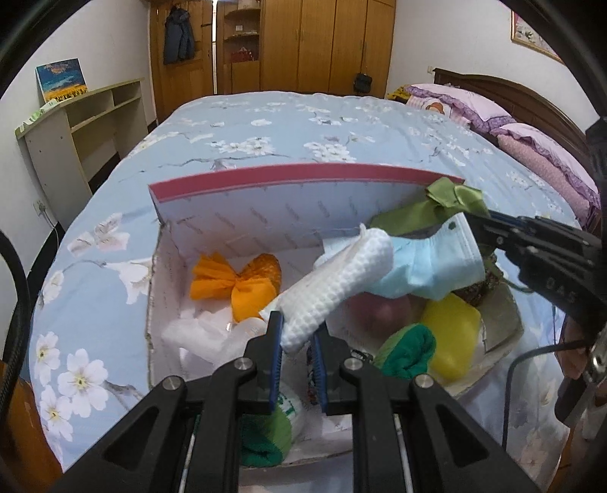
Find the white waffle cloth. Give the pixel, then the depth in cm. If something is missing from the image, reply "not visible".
(338, 286), 11 centimeters
